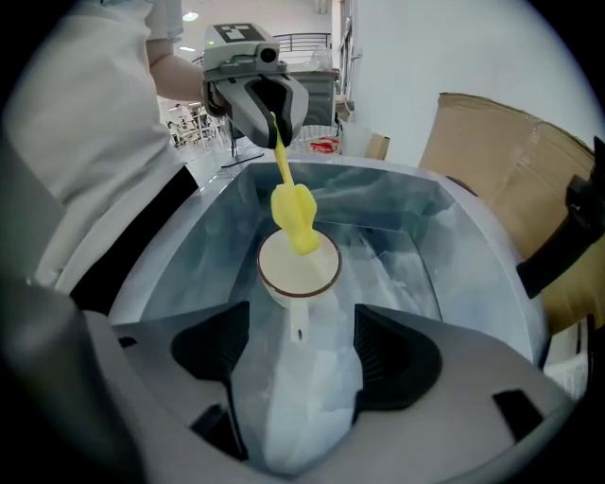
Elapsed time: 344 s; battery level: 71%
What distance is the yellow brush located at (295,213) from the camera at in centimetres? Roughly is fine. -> Roughly 10 centimetres.
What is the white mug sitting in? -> The white mug is in a bluish-grey basin.
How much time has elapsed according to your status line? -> The elapsed time is 344 s.
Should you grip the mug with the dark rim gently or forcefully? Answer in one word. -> Gently
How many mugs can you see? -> There is one mug.
